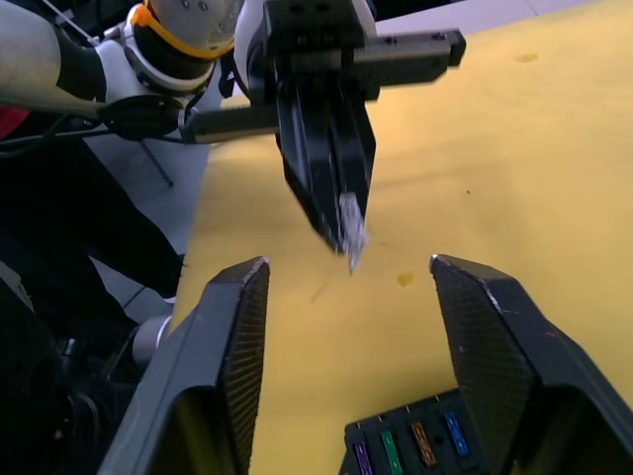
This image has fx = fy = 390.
1. Depth check: is the surface at 331,453 in front of the surface at 194,244 from the camera's point of view? Return a boolean.
True
2. What's the z-distance of the surface at 200,323 from the camera (mm)? Tell me briefly.
About 68 mm.
3. Please report the distance between the lens and the surface at 214,225. Give it in mm. Tell me briefly.
Estimated at 350 mm.
4. Tell me the distance between the camera and the surface at 464,336. Give it in mm. Tell me briefly.
Estimated at 83 mm.
